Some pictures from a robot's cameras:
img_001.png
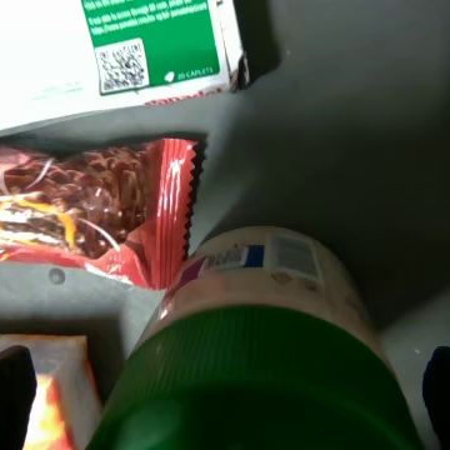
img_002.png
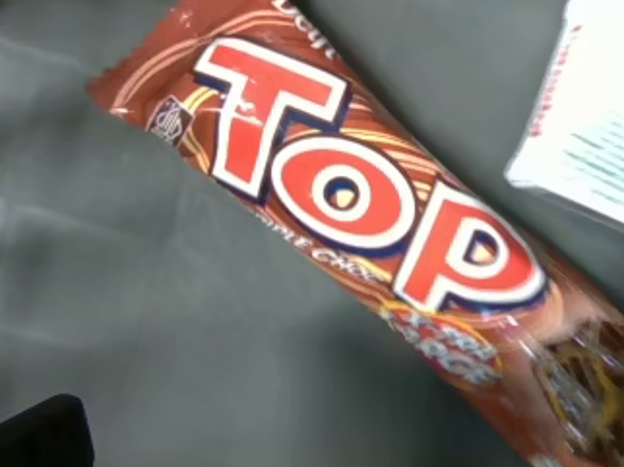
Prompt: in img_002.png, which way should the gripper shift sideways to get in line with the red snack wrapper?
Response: left

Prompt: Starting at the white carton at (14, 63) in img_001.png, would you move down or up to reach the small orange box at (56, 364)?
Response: down

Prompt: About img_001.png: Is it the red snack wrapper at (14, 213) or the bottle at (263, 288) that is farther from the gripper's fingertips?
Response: red snack wrapper

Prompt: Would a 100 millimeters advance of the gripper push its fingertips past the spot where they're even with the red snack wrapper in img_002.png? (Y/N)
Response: Y

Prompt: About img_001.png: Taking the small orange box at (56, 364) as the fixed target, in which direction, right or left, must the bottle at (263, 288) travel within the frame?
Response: left

